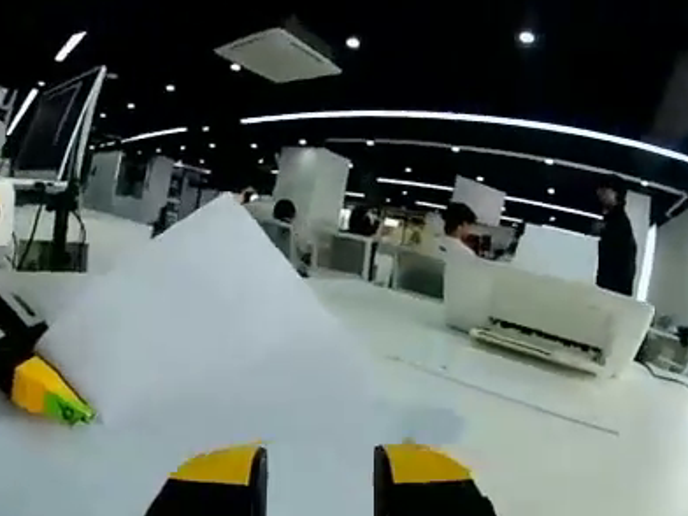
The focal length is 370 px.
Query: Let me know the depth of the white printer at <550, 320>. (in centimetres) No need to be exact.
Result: 62 centimetres
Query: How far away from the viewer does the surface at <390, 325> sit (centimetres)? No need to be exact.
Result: 62 centimetres
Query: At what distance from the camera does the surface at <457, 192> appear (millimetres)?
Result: 3008 millimetres
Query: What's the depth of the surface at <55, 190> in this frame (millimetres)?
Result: 504 millimetres
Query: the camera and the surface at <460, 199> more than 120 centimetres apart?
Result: yes
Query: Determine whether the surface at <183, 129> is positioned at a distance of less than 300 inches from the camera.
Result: yes
